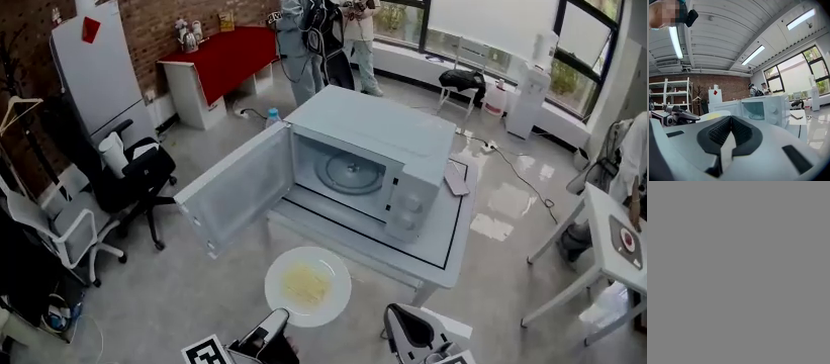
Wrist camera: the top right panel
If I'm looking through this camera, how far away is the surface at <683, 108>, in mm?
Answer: 1139 millimeters.
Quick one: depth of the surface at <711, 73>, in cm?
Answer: 230.4 centimeters.
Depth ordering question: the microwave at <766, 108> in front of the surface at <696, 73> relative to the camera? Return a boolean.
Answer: True
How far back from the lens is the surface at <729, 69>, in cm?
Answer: 274.2 centimeters.
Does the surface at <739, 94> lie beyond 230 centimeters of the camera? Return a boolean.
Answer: True
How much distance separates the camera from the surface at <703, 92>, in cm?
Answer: 209.6 centimeters.
